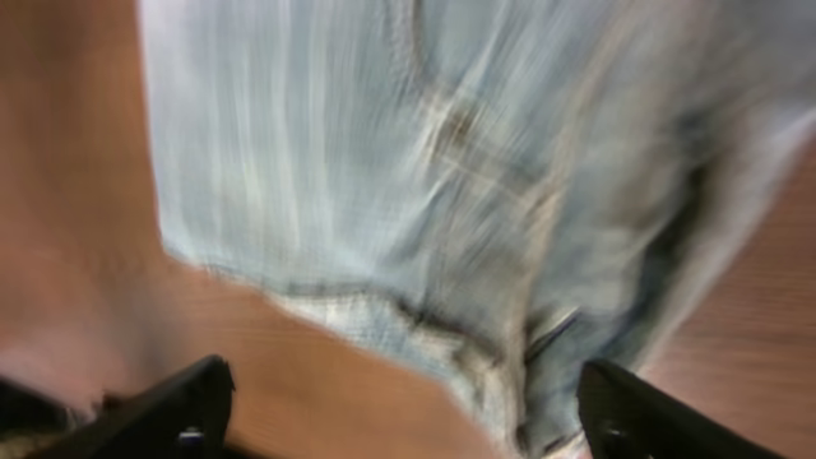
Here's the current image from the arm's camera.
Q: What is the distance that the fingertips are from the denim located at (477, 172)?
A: 128 mm
